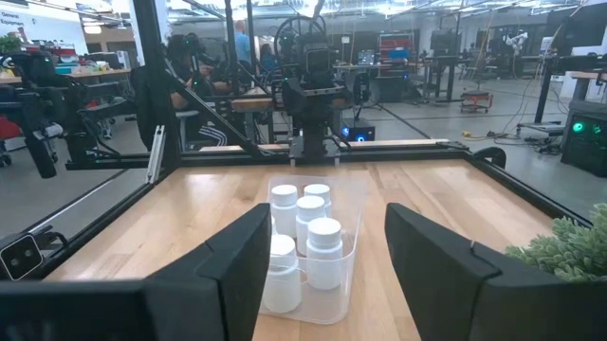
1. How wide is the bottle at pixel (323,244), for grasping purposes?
Something like 3.7 cm.
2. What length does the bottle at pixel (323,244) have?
Around 7.4 cm, longest side.
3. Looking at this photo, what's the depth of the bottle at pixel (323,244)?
Around 32.0 cm.
